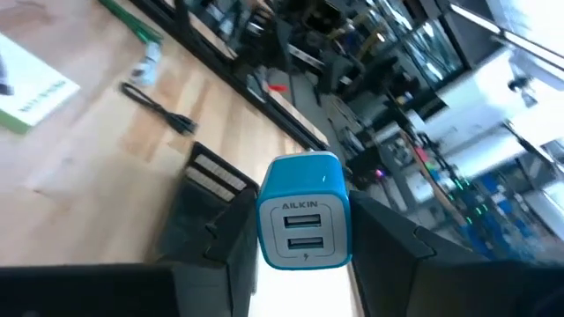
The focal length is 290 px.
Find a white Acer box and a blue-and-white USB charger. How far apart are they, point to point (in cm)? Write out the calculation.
White Acer box: pixel (36, 88), depth: about 27.4 cm
Blue-and-white USB charger: pixel (302, 202), depth: about 9.3 cm
Gap across the image: about 25.6 cm
Depth gap = 27.4 - 9.3 = 18.1 cm
Straight-line distance = sqrt(gap across the image^2 + depth gap^2) = sqrt(25.6^2 + 18.1^2) = 31.4 cm
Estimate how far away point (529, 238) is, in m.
3.481
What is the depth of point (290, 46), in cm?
40.3
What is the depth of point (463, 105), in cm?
459.0
